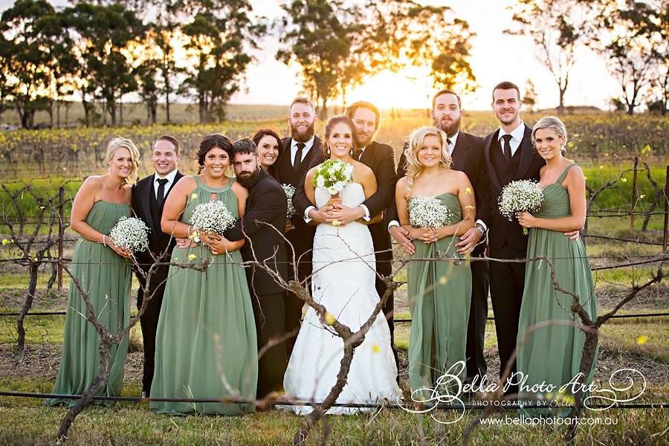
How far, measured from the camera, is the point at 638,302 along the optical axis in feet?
31.0

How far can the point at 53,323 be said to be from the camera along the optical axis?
8984mm

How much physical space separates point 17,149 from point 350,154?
83.4 feet

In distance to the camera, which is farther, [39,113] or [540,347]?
[39,113]

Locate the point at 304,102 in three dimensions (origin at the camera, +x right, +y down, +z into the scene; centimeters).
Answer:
(-33, -130, 686)

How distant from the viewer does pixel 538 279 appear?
5383 mm

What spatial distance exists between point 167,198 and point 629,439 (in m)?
4.08

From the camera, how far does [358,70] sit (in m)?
52.6

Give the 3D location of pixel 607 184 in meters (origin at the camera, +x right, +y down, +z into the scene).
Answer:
(3.76, -0.53, 8.70)

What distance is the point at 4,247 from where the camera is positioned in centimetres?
1465

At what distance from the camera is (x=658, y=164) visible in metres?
20.5

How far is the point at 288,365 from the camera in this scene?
5.96 m

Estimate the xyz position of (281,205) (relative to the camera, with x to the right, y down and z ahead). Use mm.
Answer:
(-480, -158, 5707)

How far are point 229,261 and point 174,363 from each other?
102cm

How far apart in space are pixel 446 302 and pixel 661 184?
46.8 feet

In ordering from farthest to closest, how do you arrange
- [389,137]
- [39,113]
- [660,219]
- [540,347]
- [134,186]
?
[39,113] → [389,137] → [660,219] → [134,186] → [540,347]

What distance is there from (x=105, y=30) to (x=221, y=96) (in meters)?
10.3

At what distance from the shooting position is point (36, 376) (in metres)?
6.75

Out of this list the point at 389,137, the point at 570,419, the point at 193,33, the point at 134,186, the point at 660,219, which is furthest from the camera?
the point at 193,33

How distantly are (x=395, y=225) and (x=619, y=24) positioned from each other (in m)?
46.1

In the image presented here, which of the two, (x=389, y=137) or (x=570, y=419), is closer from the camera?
(x=570, y=419)

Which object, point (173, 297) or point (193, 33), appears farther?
point (193, 33)

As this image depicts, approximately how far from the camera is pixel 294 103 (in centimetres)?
686
